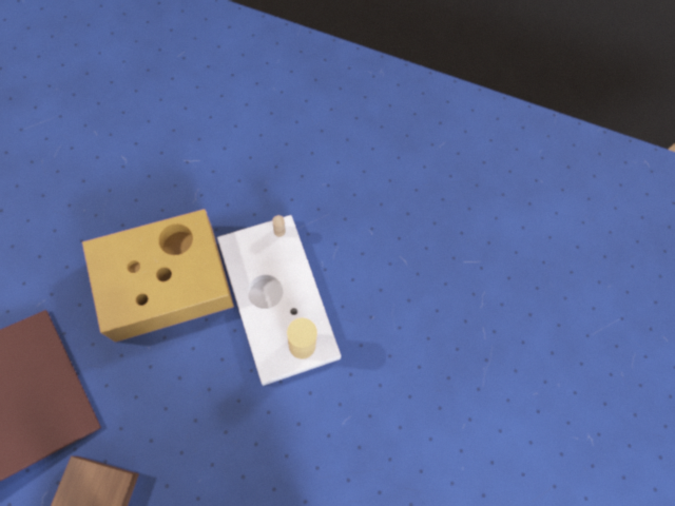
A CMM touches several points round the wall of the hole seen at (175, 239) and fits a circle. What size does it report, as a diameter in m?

0.027 metres

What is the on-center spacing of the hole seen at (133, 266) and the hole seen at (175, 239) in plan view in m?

0.038 metres

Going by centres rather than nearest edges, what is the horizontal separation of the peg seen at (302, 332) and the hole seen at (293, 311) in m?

0.028 metres

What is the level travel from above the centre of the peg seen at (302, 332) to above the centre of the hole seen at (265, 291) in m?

0.053 metres

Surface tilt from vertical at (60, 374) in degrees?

80°

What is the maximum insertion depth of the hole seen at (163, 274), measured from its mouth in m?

0.016 metres

